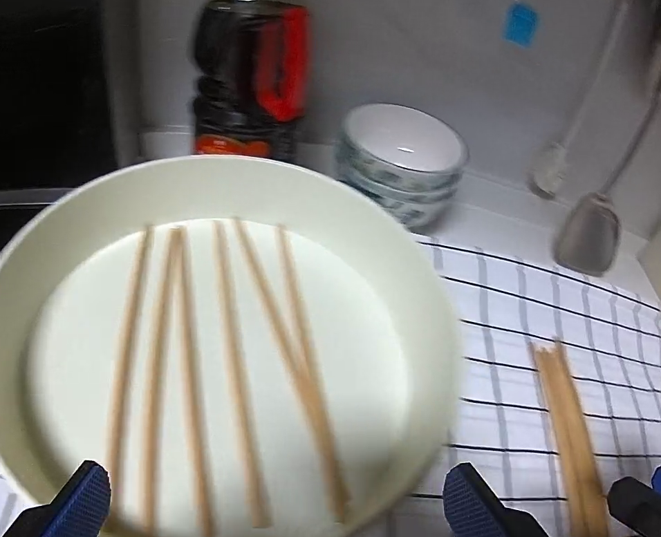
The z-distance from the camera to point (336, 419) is 24.4 cm.
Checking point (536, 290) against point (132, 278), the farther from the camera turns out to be point (536, 290).
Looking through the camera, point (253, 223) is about 34.9 cm away.
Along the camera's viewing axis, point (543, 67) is 38.3 cm out.
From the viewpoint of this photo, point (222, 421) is 22.7 cm away.
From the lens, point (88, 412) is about 21.0 cm away.
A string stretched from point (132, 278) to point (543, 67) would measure 45.0 cm.
